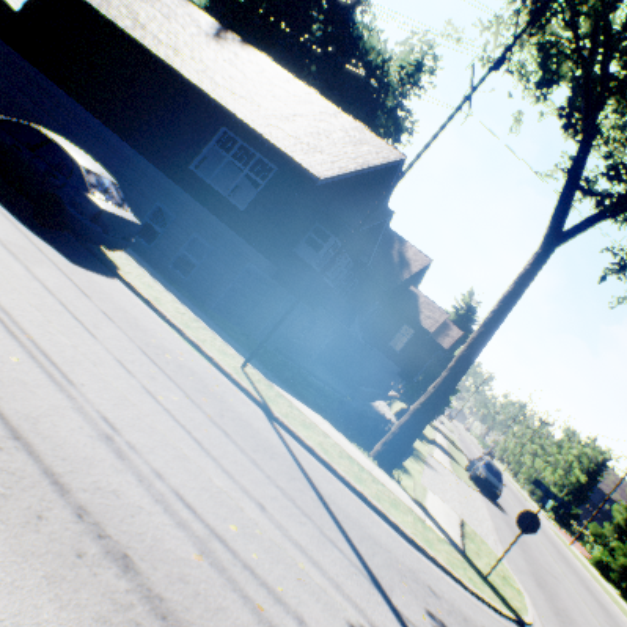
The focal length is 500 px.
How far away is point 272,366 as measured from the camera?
15.8 metres

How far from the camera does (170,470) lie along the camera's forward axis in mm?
5874

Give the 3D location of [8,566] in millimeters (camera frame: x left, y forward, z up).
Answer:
(1899, 3426, -1606)

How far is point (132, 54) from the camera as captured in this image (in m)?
21.6

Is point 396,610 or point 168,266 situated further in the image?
point 168,266

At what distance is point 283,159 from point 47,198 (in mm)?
9291

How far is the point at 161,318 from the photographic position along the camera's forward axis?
1182 centimetres

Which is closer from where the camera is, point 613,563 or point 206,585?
point 206,585

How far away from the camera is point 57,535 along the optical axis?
3.92 metres

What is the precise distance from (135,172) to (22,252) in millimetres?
12393

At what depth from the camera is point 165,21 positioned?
79.3 ft

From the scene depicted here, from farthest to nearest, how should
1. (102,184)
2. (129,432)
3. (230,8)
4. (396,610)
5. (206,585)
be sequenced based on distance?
1. (230,8)
2. (102,184)
3. (396,610)
4. (129,432)
5. (206,585)

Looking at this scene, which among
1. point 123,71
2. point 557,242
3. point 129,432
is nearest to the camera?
point 129,432

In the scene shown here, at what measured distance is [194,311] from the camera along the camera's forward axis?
14502mm

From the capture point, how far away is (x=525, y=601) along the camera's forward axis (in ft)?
37.9

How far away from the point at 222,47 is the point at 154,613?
25483 mm

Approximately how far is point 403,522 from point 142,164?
1673cm

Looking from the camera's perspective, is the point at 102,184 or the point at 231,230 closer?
the point at 102,184

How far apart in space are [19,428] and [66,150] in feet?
29.7

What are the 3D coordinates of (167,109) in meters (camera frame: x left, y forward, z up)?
(5.57, 20.75, 7.99)

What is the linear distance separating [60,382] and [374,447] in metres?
10.2

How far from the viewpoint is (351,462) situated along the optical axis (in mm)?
11650

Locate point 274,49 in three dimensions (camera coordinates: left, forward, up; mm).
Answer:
(3169, 45610, 23267)
